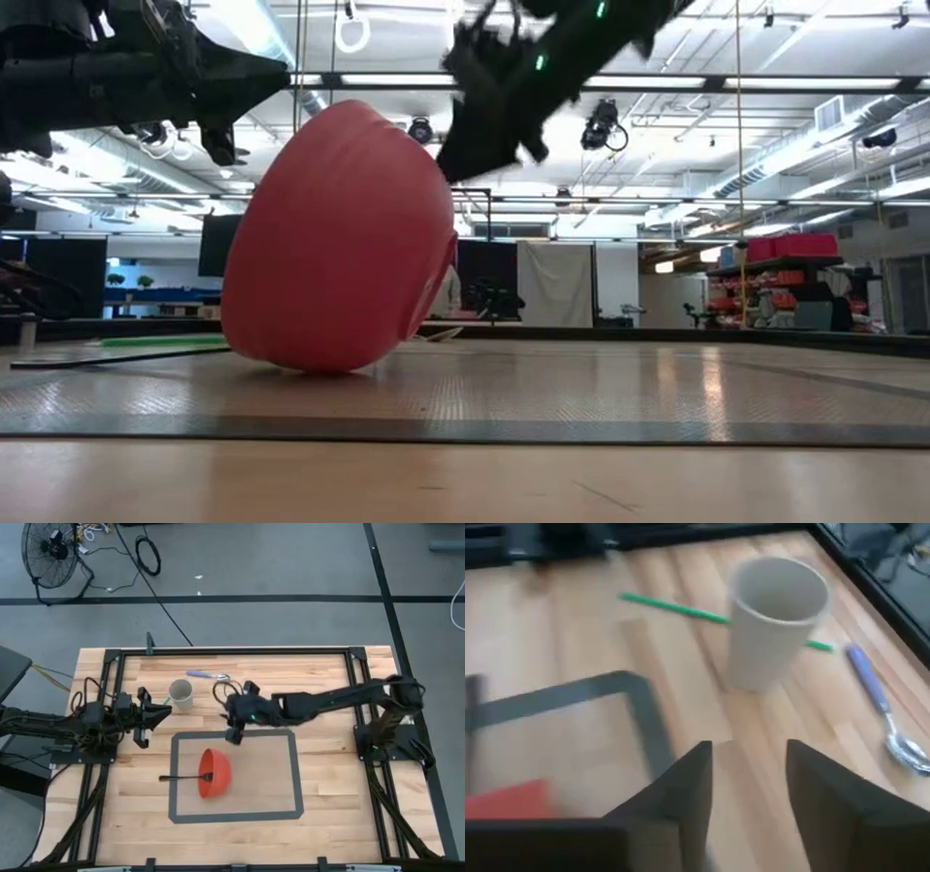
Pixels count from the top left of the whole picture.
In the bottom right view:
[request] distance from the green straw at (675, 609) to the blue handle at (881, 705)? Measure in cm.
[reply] 25.1
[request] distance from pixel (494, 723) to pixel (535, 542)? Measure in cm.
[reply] 23.6
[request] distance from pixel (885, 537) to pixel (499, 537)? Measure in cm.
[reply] 51.3
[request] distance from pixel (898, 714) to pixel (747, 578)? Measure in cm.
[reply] 20.9
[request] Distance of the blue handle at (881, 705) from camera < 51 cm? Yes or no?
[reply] yes
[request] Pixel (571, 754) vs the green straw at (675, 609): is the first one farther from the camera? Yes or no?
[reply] no
